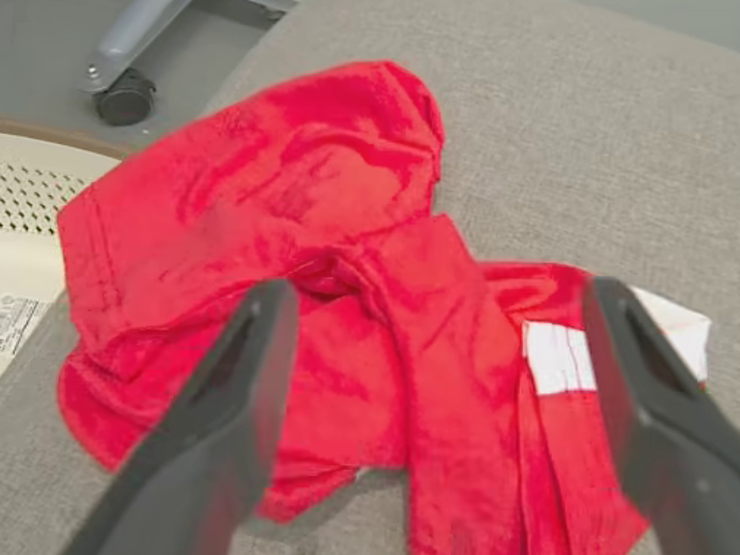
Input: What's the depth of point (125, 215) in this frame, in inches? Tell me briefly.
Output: 12.5 in or so.
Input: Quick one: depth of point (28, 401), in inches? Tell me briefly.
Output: The camera is 11.4 in from point (28, 401).
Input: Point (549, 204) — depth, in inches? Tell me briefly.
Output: Its depth is about 12.3 in.
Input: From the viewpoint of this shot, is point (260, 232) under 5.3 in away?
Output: nope
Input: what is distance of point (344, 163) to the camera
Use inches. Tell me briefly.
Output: The camera is 11.6 in from point (344, 163).
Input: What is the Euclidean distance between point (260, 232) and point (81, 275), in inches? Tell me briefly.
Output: About 3.2 in apart.
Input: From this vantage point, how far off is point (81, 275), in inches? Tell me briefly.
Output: About 11.4 in.
